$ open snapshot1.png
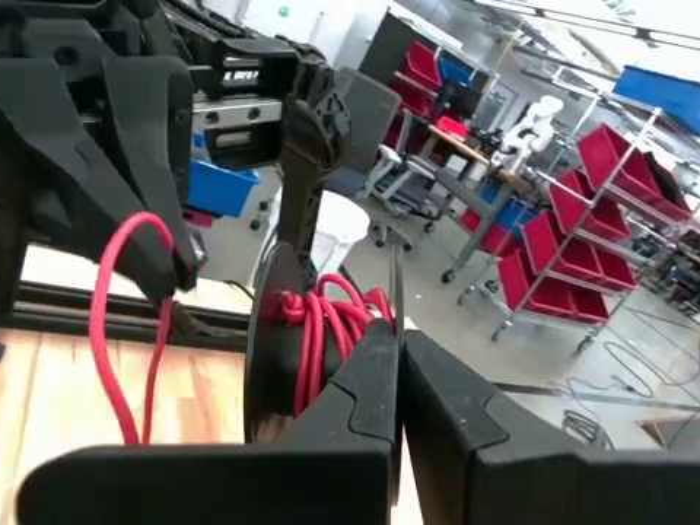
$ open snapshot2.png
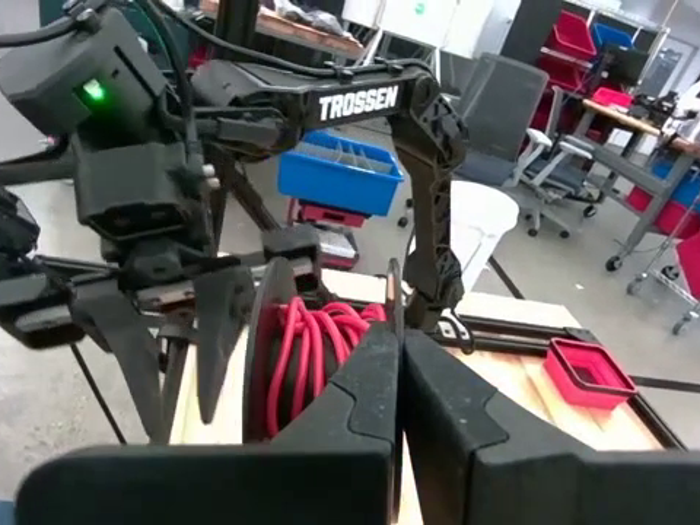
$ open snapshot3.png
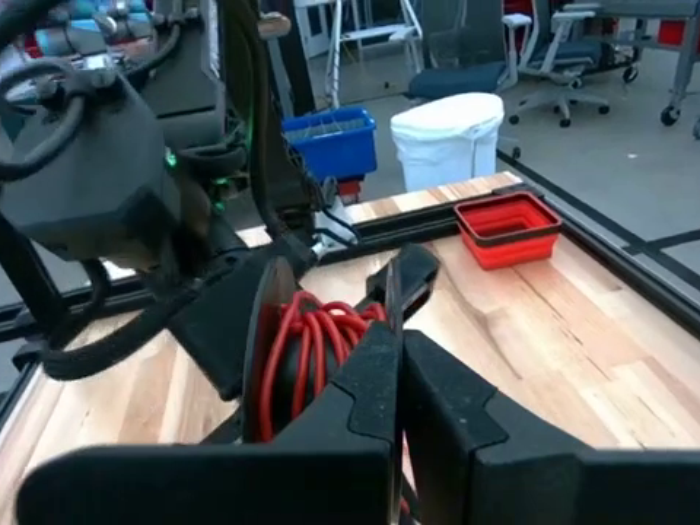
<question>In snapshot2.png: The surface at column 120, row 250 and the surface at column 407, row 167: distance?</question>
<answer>0.372 m.</answer>
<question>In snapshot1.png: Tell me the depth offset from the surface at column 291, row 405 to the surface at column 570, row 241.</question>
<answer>3.194 m.</answer>
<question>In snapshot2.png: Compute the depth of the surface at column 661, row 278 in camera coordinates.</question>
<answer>3.178 m.</answer>
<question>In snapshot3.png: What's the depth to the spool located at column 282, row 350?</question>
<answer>0.123 m.</answer>
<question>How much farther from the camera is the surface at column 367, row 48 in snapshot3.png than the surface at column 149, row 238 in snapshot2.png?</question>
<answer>4.790 m.</answer>
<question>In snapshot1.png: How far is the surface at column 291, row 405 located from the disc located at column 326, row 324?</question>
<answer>0.022 m.</answer>
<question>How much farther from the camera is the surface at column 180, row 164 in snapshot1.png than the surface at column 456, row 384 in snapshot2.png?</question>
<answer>0.108 m.</answer>
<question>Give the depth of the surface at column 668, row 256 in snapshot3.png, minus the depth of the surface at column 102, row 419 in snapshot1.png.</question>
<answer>1.336 m.</answer>
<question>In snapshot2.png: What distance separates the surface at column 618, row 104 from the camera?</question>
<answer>3.957 m.</answer>
